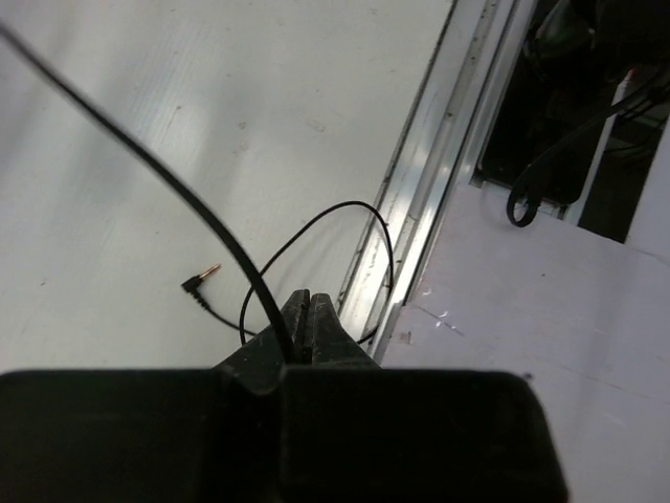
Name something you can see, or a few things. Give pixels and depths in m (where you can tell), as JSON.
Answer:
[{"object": "cable", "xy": [168, 178]}, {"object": "plug", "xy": [201, 280], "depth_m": 0.283}]

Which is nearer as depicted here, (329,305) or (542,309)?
(329,305)

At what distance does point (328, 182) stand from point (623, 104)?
0.20m

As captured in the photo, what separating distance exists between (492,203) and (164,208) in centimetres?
22.6

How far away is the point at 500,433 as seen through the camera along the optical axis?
1.22 inches

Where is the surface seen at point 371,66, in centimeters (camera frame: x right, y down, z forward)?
(3.1, -13.3, 28.8)

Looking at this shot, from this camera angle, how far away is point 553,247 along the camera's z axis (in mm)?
277

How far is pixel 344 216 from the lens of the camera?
28.4cm

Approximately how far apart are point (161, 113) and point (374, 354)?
226mm

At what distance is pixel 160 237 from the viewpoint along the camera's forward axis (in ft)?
0.94

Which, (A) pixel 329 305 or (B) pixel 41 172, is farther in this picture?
(B) pixel 41 172

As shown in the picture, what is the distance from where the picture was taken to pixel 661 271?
277 mm

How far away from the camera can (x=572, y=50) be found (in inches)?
9.21

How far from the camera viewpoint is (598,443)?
0.889 feet

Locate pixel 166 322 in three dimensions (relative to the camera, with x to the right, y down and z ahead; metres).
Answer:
(-0.111, 0.046, 0.283)

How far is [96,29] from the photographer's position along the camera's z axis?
0.969 ft

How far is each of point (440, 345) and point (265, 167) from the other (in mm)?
171
